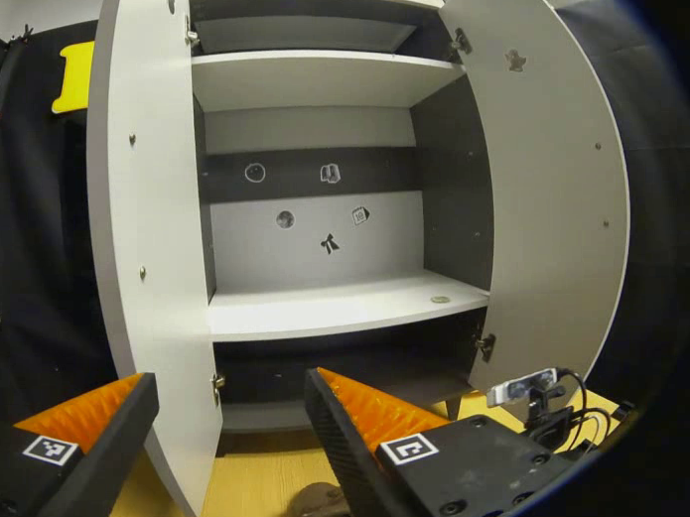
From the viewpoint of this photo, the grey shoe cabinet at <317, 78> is 49.3 cm away.
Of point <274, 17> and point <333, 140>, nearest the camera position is point <274, 17>.
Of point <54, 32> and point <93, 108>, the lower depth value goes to point <93, 108>.
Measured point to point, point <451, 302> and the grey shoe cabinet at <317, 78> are 49.4 cm apart.
